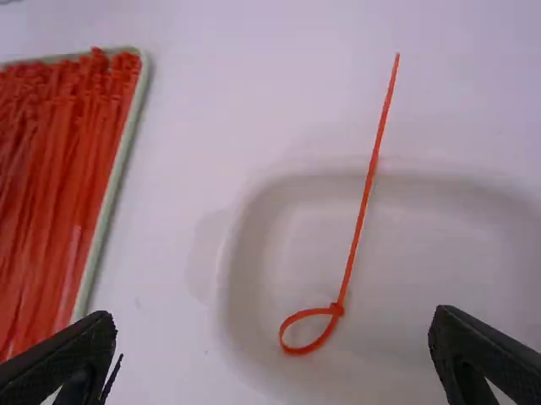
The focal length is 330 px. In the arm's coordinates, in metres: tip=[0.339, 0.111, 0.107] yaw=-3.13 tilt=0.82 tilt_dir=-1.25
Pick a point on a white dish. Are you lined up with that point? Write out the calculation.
White dish: pixel (450, 236)
Spot straight below the gripper: (341, 320)
Gap right in the image ~ 0.073 m
Gap up in the image ~ 0.050 m
Image right, in the arm's axes = (cos(yaw), sin(yaw)) = (cos(-3.13), sin(-3.13)) = (-1.000, -0.012)
Image up, in the arm's axes = (-sin(yaw), cos(yaw)) = (0.012, -1.000)
Move = gap right * image right + gap up * image up = 0.073 * (-1.000, -0.012) + 0.050 * (0.012, -1.000) = (-0.072, -0.051) m
Goal = tip + move = (0.339, 0.111) + (-0.072, -0.051) = (0.267, 0.060) m
Length of the move = sqrt((-0.072)**2 + (-0.051)**2) = 0.088 m
Lined up (within 0.02 m)? 0.088 >= 0.02, so no
